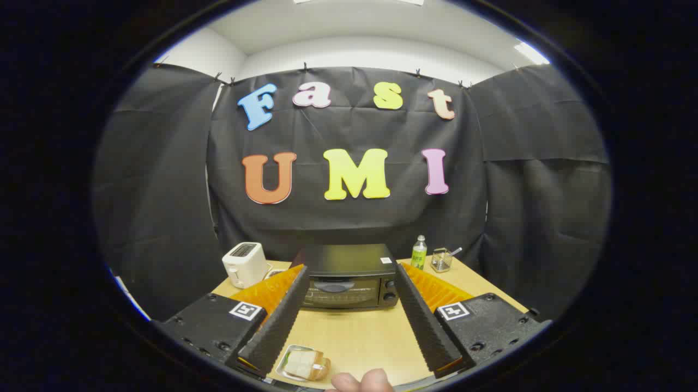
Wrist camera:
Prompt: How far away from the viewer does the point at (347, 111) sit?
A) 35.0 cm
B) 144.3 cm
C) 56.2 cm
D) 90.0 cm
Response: D

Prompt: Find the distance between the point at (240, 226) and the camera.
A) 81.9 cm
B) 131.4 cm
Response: A

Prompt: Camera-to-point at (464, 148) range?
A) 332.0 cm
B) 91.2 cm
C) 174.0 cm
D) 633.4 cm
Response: B

